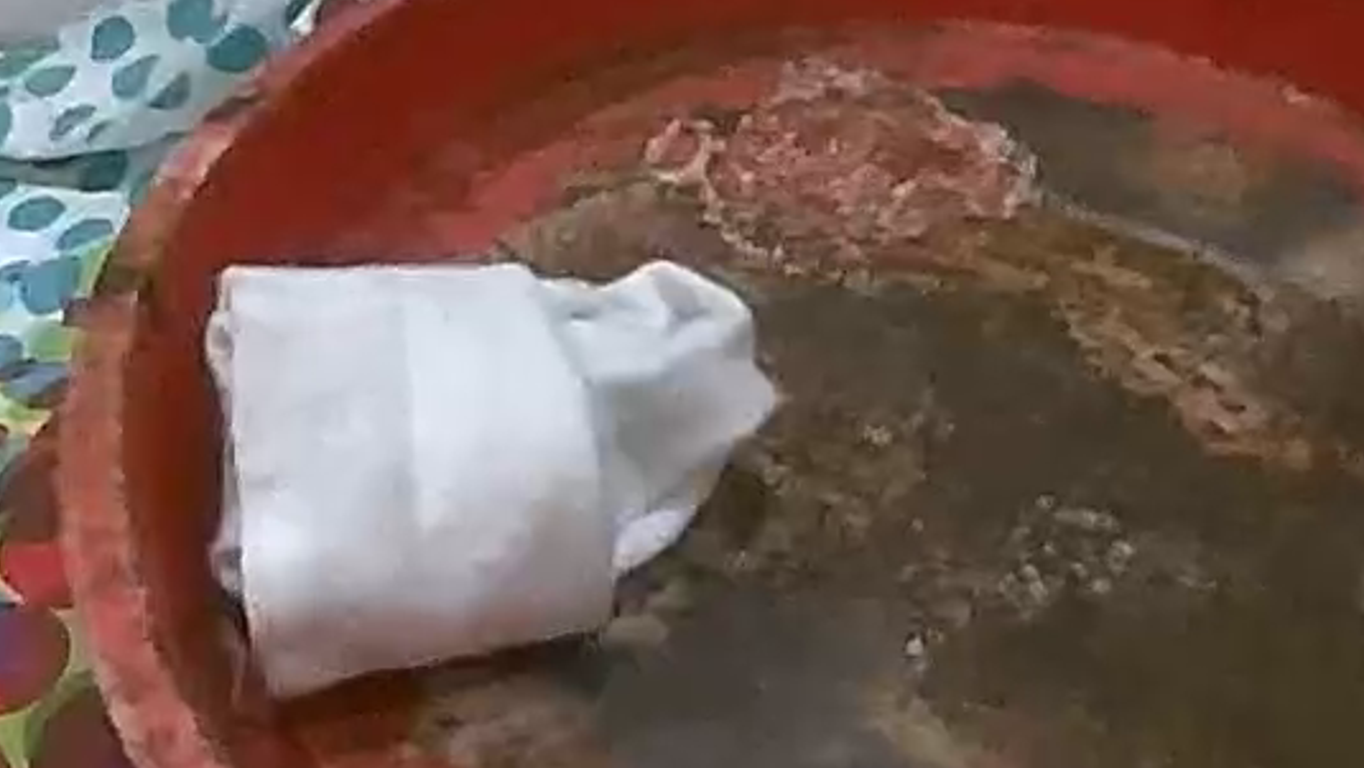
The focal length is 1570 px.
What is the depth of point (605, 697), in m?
0.230
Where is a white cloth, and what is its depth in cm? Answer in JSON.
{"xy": [455, 460], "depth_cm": 20.8}
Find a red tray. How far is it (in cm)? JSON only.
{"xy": [1176, 575], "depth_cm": 23.8}
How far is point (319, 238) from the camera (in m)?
0.303
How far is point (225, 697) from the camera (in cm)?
21.0
